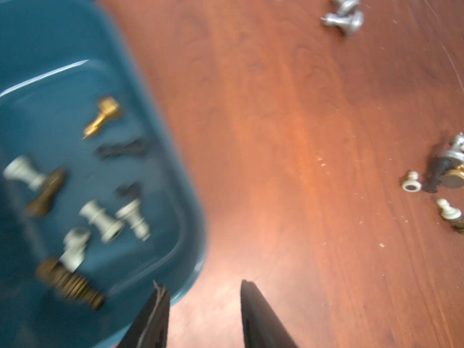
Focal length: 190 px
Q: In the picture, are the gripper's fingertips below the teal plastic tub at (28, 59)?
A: Yes.
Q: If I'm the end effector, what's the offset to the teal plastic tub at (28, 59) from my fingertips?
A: 16.9 centimeters left / 9.8 centimeters up / 14.8 centimeters forward.
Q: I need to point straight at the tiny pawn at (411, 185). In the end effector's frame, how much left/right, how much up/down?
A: 25.4 centimeters right / 3.0 centimeters down.
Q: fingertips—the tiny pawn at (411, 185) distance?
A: Around 29.6 centimeters.
